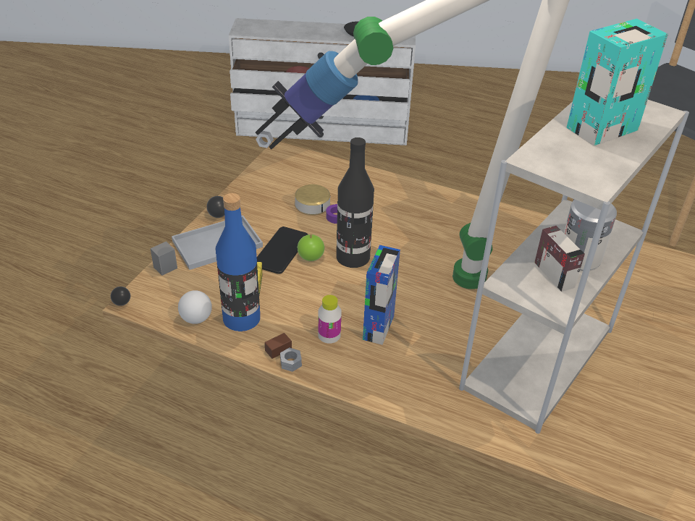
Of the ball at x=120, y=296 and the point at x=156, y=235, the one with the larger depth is the point at x=156, y=235.
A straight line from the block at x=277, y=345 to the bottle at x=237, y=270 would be 0.17 m long.
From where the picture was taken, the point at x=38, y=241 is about 2.81 m away.
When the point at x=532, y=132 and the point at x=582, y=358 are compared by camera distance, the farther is the point at x=532, y=132.
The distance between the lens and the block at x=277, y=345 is 1.50 m.
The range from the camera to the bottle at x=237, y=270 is 1.45 m.
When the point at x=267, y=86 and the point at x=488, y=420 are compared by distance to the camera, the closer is the point at x=488, y=420.
